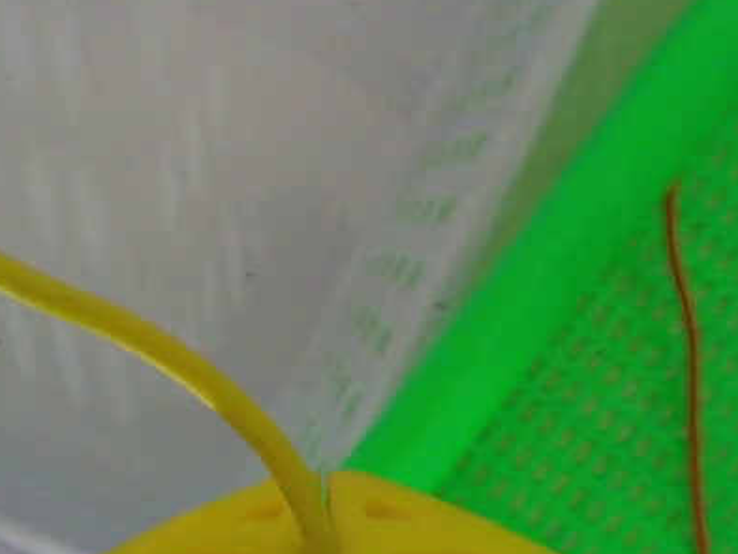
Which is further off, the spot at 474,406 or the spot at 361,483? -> spot at 474,406
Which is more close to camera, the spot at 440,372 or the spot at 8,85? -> spot at 440,372
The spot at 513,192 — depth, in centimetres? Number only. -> 14.0
